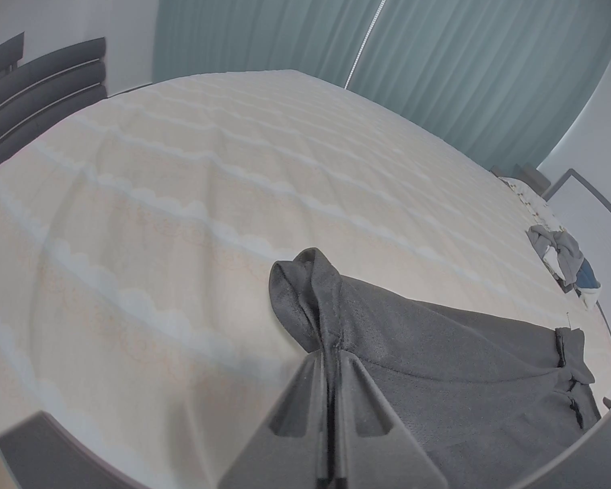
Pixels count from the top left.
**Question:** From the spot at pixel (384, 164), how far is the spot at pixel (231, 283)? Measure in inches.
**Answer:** 12.9 in

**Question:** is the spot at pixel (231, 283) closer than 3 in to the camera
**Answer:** Nope

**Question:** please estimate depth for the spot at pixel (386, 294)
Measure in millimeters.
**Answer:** 147 mm

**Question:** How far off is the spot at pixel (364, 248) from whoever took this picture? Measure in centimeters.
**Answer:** 18.6 cm

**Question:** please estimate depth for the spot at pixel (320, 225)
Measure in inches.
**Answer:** 7.4 in

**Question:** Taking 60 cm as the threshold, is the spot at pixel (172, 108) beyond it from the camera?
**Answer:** Nope

